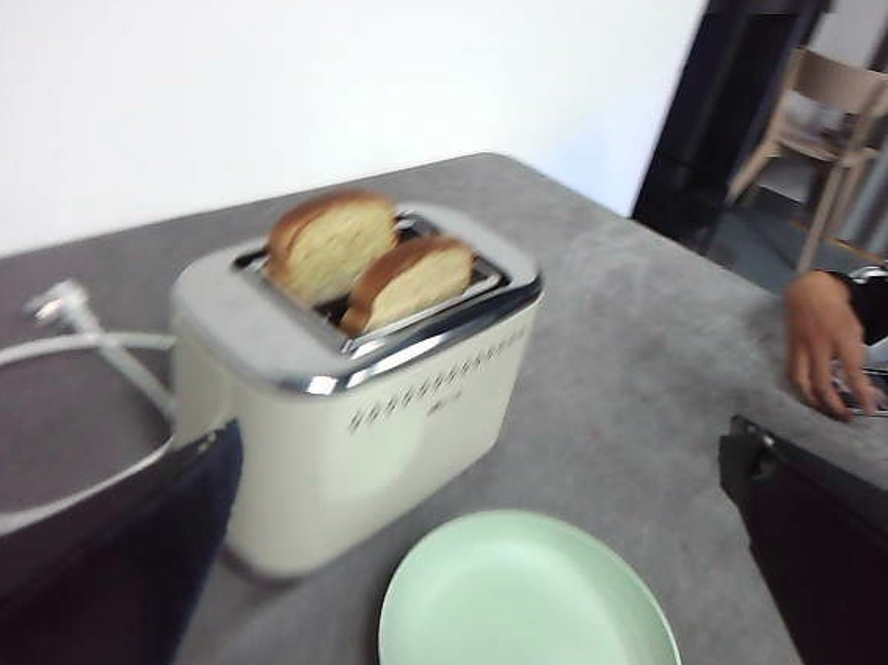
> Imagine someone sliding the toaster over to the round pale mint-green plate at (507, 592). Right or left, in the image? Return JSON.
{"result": "right"}
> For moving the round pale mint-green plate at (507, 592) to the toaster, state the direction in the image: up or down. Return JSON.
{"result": "up"}
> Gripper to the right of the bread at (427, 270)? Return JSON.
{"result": true}
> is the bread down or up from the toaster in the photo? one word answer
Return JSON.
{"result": "up"}
